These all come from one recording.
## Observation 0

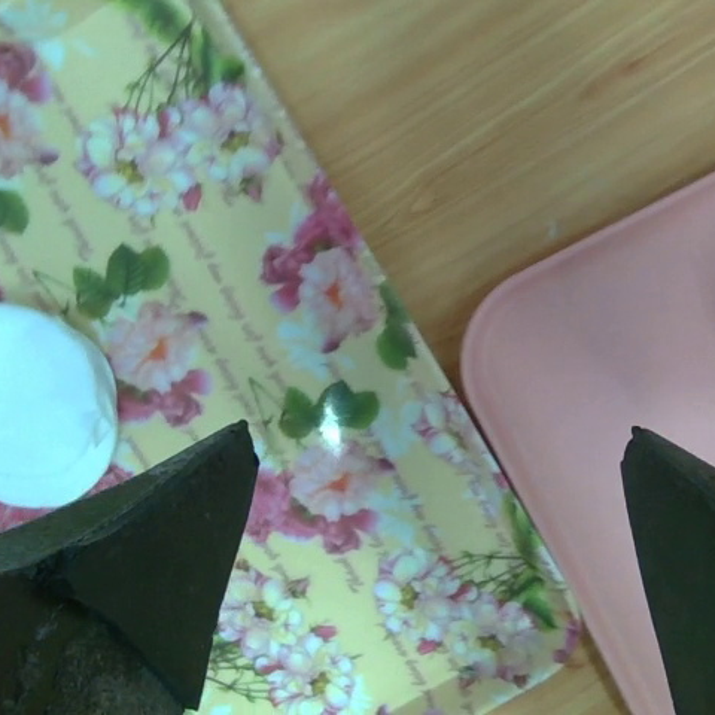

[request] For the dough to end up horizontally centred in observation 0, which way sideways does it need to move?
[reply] Right
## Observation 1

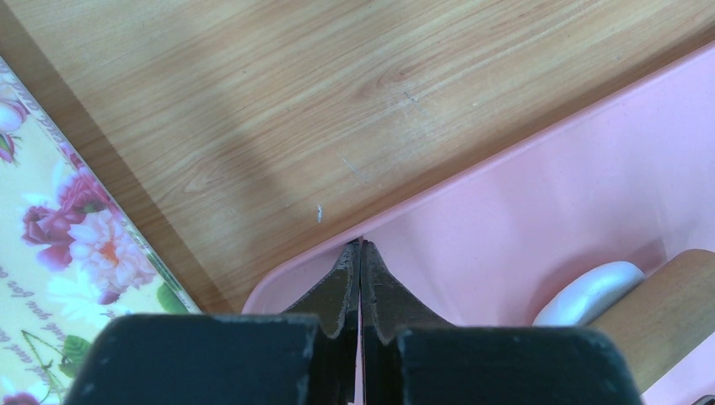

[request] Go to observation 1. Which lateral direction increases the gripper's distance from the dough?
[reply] Left
